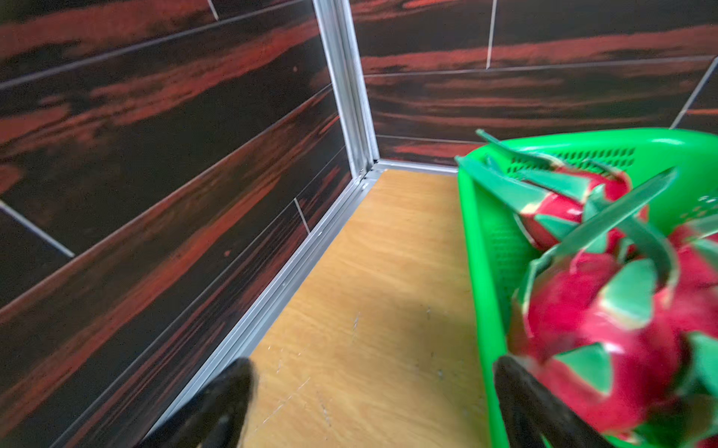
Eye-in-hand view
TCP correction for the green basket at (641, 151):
Right by 29.3 centimetres and up by 3.4 centimetres.
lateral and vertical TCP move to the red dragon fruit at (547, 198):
Right by 16.5 centimetres and up by 0.5 centimetres.
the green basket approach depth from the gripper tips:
21.2 centimetres.
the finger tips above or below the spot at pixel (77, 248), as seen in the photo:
Below.
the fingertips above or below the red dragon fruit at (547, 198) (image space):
Below.
